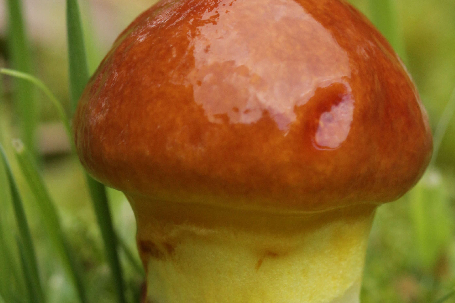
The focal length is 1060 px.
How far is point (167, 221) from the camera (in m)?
0.118
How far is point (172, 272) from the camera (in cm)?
12.3
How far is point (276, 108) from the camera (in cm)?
10.6
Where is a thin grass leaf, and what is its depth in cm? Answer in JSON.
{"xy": [75, 94], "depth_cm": 13.7}
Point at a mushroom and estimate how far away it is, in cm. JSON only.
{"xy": [251, 209], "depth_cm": 10.9}
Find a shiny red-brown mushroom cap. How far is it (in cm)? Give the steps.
Position in the image: (255, 100)
Opposite edges: (87, 88), (423, 110)
Apparent size = sqrt((423 - 87)^2 + (110 - 88)^2) = 337 px
Physical size ≈ 3.5 cm
Distance = focal length * physical size / apparent size = 1060 * 3.5 / 337 = 11.0 cm
